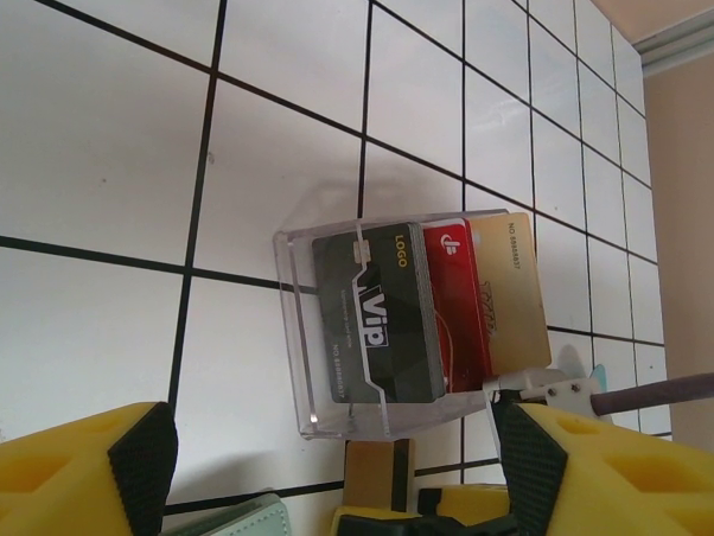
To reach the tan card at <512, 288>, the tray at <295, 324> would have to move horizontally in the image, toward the right.
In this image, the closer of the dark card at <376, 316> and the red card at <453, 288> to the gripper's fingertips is the dark card.
